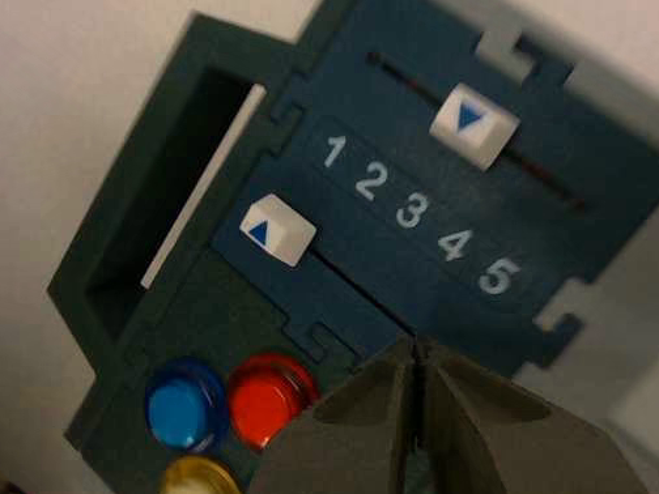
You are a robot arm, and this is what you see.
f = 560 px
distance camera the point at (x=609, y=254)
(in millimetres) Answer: ~134 millimetres
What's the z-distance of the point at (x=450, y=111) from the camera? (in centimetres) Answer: ~13.4 centimetres
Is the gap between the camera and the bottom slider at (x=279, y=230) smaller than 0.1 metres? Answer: No
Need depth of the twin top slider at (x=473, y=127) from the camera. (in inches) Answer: ~5.2 inches
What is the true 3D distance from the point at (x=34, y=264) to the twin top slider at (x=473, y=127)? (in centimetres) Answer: ~29.6 centimetres
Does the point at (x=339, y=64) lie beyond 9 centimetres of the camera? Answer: Yes
